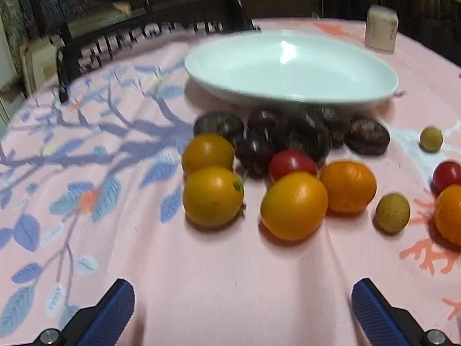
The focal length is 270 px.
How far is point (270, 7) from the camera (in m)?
0.954
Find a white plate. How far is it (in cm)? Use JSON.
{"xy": [252, 67], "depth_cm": 32.9}
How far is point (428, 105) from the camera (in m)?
0.269
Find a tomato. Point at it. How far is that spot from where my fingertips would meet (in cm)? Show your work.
Where the fingertips would meet: pixel (241, 273), depth ~ 13.1 cm
Tomato: pixel (286, 162), depth ~ 16.9 cm
Ahead = object depth - fingertip depth = 16.9 - 13.1 = 3.8 cm
Right of the fingertips ~ 2.9 cm
Down from the fingertips ~ -6.1 cm
Distance = sqrt(ahead**2 + right**2 + down**2) = sqrt(3.8**2 + 2.9**2 + (-6.1)**2) = 7.7 cm
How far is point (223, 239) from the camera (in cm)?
16.3
